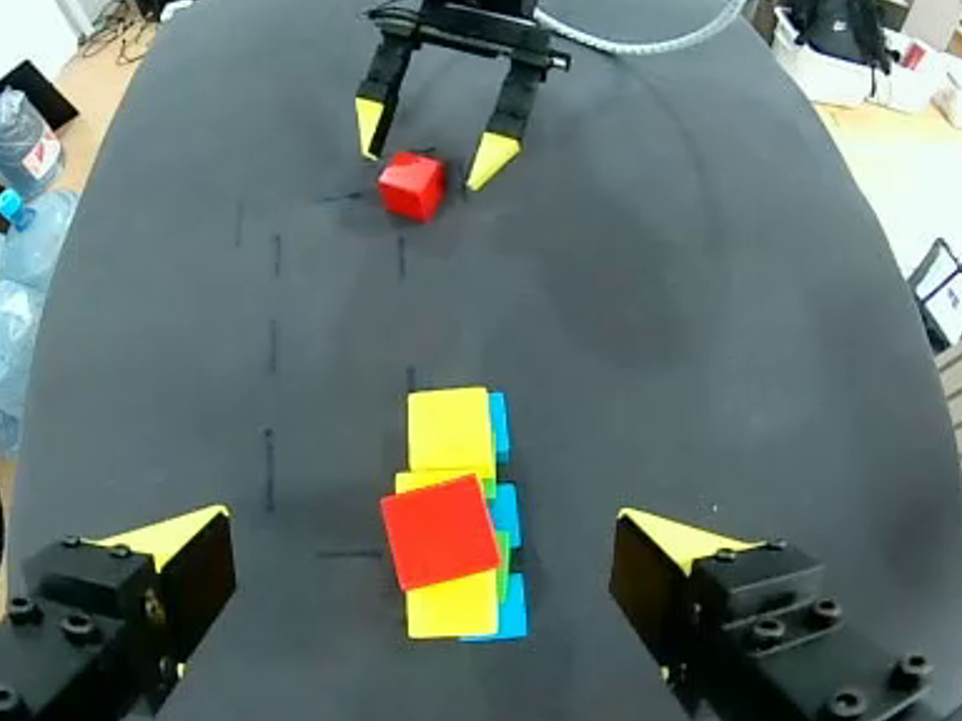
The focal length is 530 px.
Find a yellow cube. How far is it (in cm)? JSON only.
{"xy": [449, 419], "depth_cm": 19.3}
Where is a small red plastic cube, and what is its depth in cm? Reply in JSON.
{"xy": [414, 176], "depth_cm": 32.3}
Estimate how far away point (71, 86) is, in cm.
192.4
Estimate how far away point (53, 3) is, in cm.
183.2
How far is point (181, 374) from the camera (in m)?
0.315
